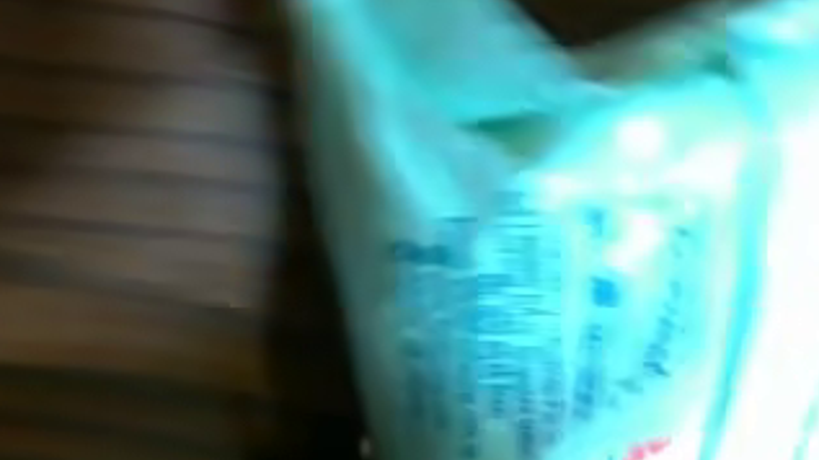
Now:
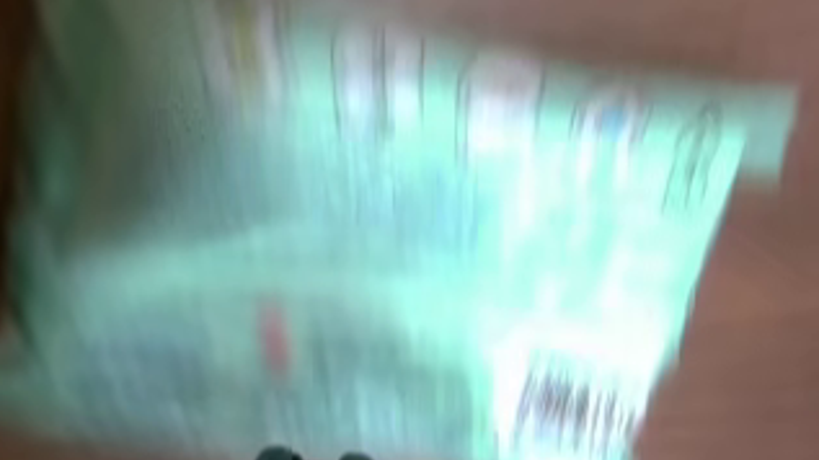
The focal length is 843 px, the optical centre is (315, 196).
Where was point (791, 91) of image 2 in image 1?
out of view
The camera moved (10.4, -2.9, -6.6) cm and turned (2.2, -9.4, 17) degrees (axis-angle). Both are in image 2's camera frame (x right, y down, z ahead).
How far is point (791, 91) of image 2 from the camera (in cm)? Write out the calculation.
In image 1: out of view, so can't triangulate
Estimated depth ≈ 16.1 cm
